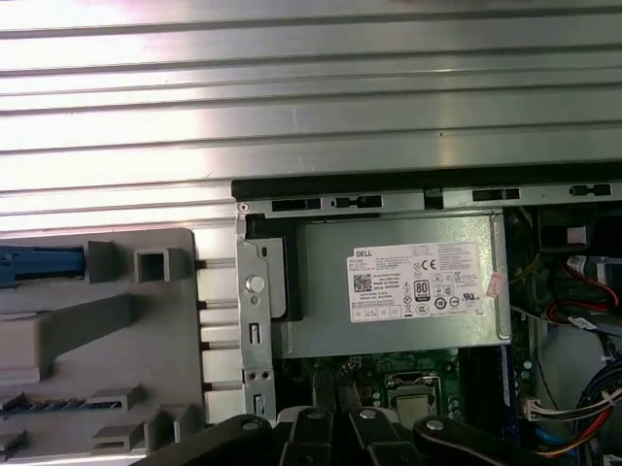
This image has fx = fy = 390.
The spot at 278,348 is 15.3 cm above the work surface.
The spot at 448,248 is 15.3 cm above the work surface.
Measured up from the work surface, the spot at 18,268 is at 11.3 cm.
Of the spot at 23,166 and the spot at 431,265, the spot at 431,265 is higher.
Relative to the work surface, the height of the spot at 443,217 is 15.3 cm.
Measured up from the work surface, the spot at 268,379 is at 16.4 cm.
